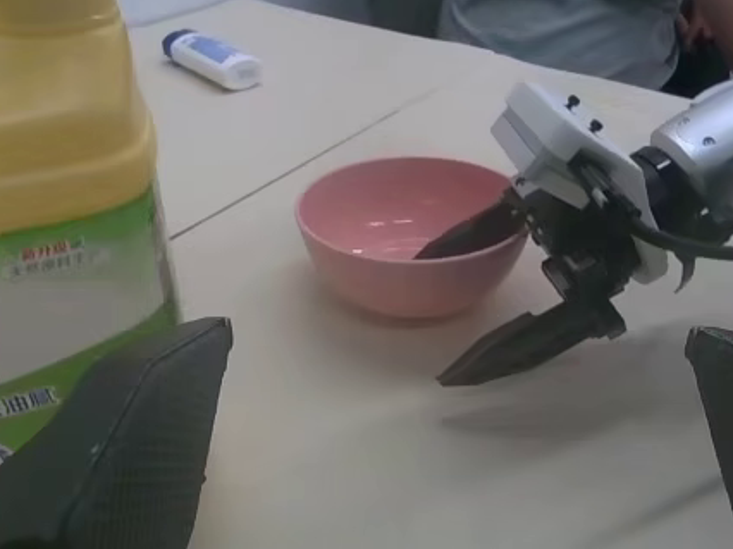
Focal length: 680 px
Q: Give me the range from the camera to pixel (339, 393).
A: about 31.7 cm
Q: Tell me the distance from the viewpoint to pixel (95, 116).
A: about 16.7 cm
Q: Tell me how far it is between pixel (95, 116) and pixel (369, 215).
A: about 25.4 cm
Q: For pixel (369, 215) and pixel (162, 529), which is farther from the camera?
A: pixel (369, 215)
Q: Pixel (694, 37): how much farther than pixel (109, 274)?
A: about 76.3 cm
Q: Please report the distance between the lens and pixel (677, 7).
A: about 91.5 cm
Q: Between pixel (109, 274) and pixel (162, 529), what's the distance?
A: about 11.5 cm
